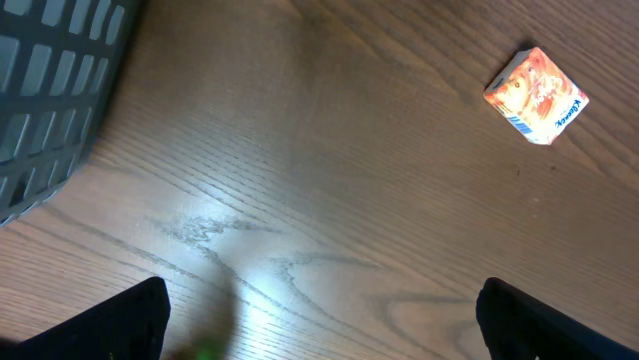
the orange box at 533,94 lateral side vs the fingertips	right
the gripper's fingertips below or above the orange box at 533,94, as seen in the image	below
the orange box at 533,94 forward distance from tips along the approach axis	21.3 cm
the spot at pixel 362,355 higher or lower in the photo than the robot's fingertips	lower
